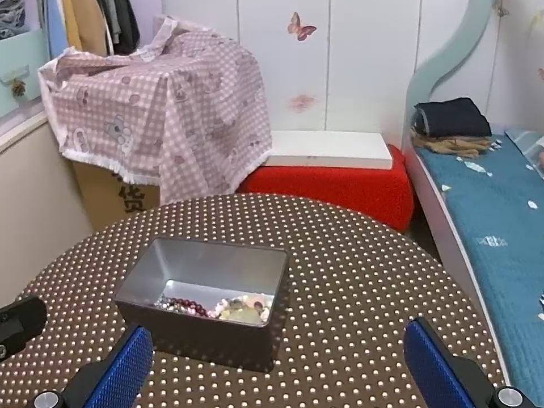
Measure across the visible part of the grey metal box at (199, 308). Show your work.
Actual span: about 11.6 cm
Opposite edges: (190, 357), (212, 242)
Span in the image = sqrt((212 - 190)^2 + (357 - 242)^2) = 117 px
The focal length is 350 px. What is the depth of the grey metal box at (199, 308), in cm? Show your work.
Depth = focal length * actual span / span in the image = 350 * 11.6 / 117 = 34.7 cm
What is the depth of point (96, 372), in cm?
8.0
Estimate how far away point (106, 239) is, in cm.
47.7
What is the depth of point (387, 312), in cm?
35.4
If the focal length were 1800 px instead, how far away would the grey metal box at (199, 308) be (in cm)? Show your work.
Depth = focal length * actual span / span in the image = 1800 * 11.6 / 117 = 178.5 cm
